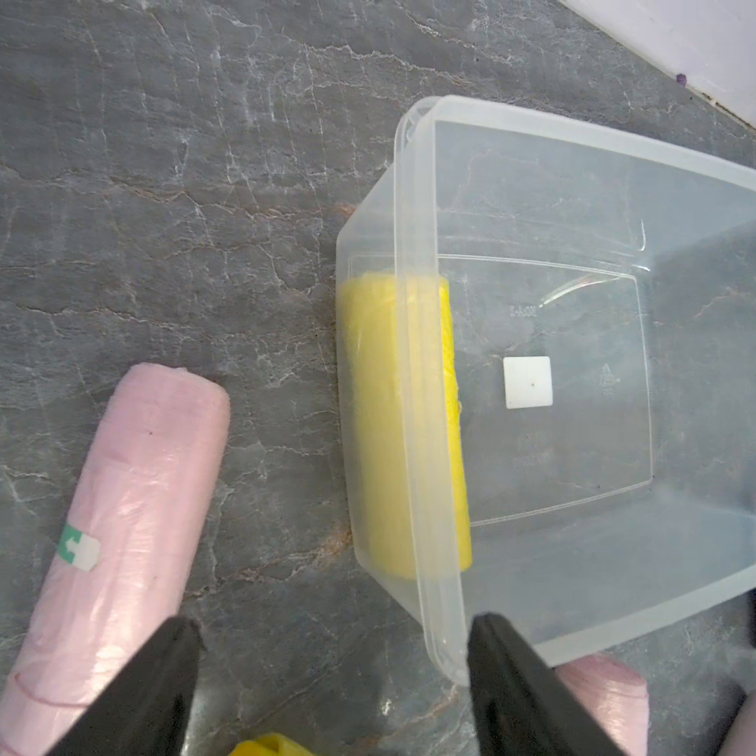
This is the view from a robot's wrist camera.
How far does the pink roll seen at (121, 565) sit to either side of the jaws? A rough figure will do. Use a full sentence.
In the left-right direction, the pink roll seen at (121, 565) is displaced from the claw by 0.07 m to the left.
Estimate the straight-line distance from the gripper tips to the small white label seen at (528, 373). A rough figure will do. Use a full sentence.
The distance separating the small white label seen at (528, 373) from the fingertips is 0.24 m.
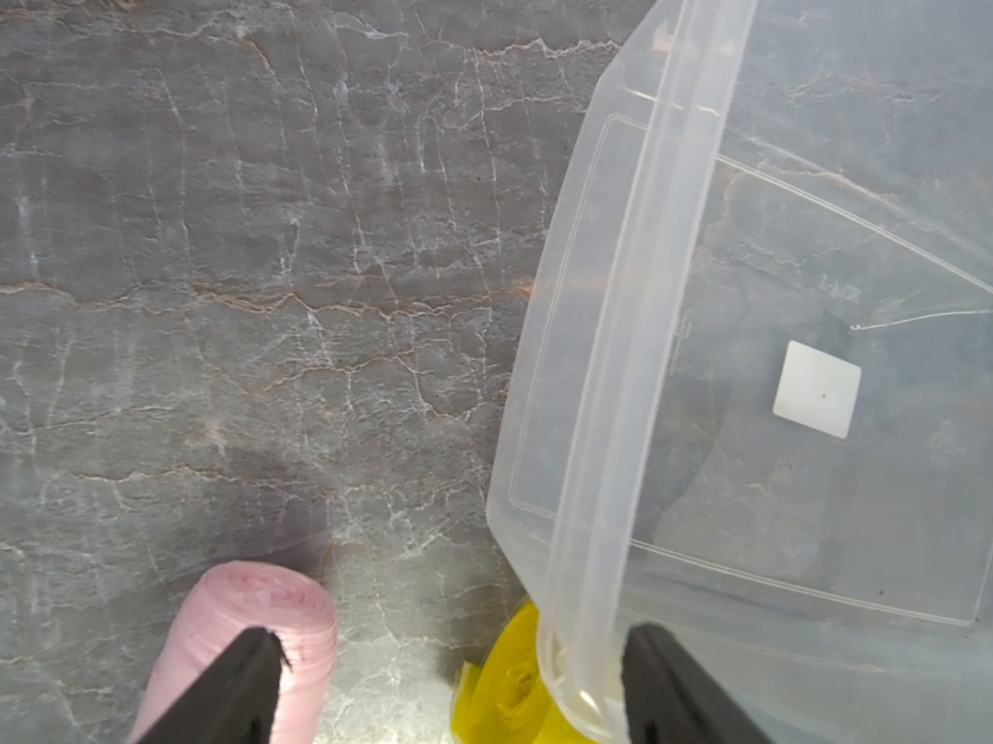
How far does the small white label seen at (817, 393) sit to either side of the jaws? A rough figure will do. Use a full sentence.
In the left-right direction, the small white label seen at (817, 393) is displaced from the claw by 0.16 m to the right.
Estimate the straight-line distance from the gripper tips to the pink roll seen at (248, 594). A rough figure will do. Use a full sentence.
The distance separating the pink roll seen at (248, 594) from the fingertips is 0.07 m.
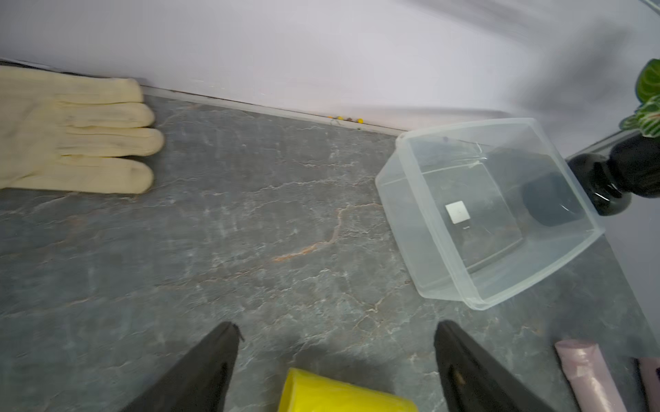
How far does the small white label seen at (457, 210) sit to either side of the jaws? A rough figure will do. Use a full sentence.
In the left-right direction, the small white label seen at (457, 210) is displaced from the claw by 0.21 m to the right.
Estimate the straight-line distance from the gripper tips to the pink roll seen at (583, 362). A rough figure will do. Use a full sentence.
The distance separating the pink roll seen at (583, 362) from the fingertips is 0.42 m.
